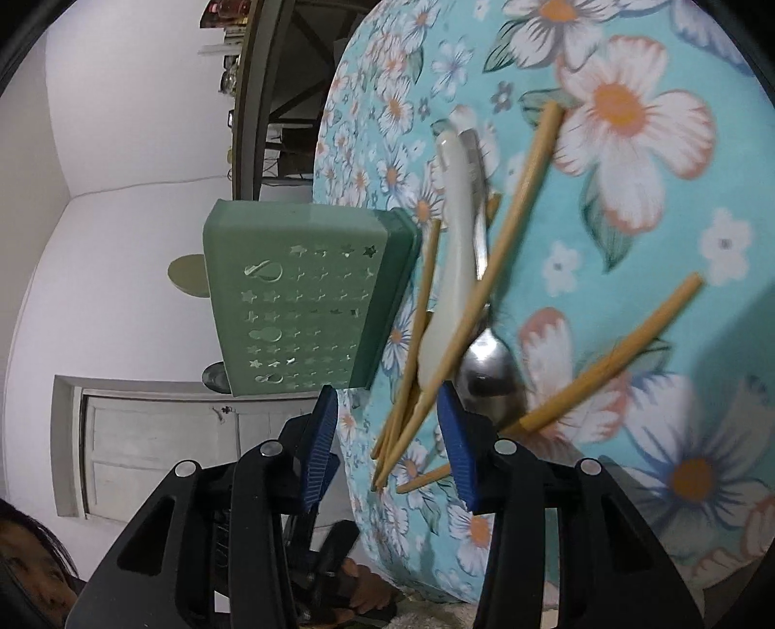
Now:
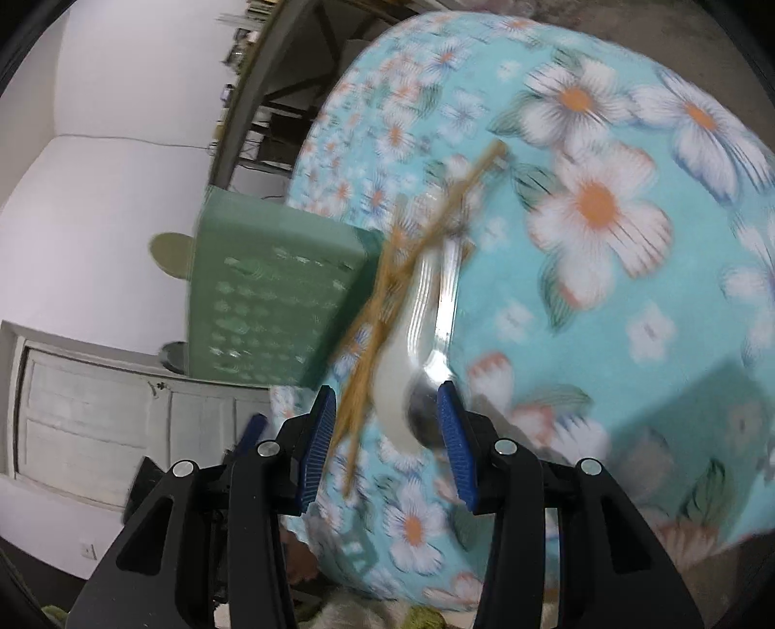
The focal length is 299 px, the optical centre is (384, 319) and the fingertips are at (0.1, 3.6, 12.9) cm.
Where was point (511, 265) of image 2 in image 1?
[544, 202]
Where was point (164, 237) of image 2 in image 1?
[179, 261]
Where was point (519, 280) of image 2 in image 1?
[556, 217]
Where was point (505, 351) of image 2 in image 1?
[558, 306]
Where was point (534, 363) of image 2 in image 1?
[594, 313]
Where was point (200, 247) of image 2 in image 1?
[213, 261]
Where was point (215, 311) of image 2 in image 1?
[245, 324]
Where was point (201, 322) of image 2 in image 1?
[233, 338]
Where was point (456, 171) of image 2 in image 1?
[460, 122]
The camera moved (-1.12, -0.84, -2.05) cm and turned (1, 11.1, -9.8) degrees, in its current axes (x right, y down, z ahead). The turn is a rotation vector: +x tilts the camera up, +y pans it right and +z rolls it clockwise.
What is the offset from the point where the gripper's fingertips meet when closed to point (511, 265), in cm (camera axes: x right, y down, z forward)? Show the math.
Same point in image 1: (544, 202)
Lens distortion: too large to triangulate
Depth: about 12.6 cm
Right of the camera: about 5.8 cm
Down from the camera: about -2.5 cm
Offset = (right, down, depth) - fingertips = (5.8, -2.5, 12.6) - (0.1, 3.6, 12.9) = (5.7, -6.1, -0.3) cm
Between the fingers? no
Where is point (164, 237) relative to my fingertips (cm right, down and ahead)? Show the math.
Same point in image 1: (179, 261)
Lens distortion: too large to triangulate
Depth: about 18.5 cm
Right of the camera: about -17.6 cm
Down from the camera: about -6.6 cm
Offset = (right, down, depth) - fingertips = (-17.6, -6.6, 18.5) - (0.1, 3.6, 12.9) = (-17.7, -10.2, 5.6) cm
Between the fingers? no
